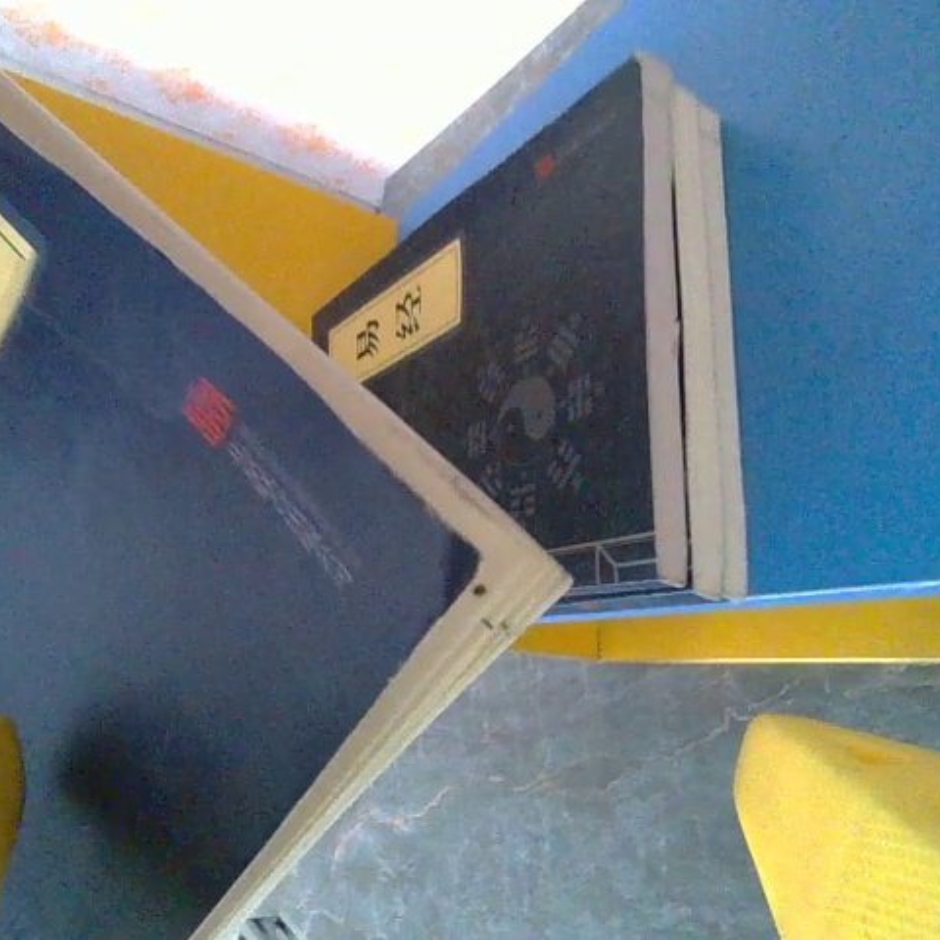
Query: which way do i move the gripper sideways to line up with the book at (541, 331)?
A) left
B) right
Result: B
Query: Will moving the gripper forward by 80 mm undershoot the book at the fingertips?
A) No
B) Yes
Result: B
